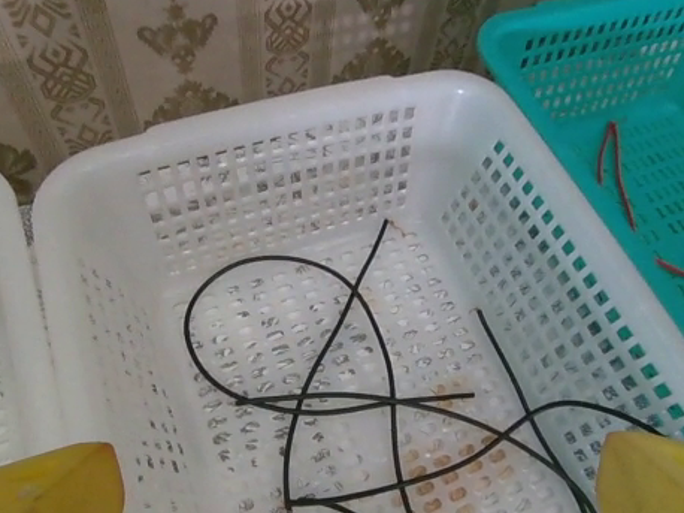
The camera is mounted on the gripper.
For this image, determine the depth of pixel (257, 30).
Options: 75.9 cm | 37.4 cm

37.4 cm

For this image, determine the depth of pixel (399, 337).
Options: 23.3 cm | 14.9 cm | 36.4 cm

36.4 cm

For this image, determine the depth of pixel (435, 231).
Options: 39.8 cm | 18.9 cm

39.8 cm

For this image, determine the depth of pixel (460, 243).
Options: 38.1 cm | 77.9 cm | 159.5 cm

38.1 cm

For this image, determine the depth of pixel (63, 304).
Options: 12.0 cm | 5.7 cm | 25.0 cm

25.0 cm

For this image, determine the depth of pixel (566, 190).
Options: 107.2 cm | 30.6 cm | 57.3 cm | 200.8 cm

30.6 cm

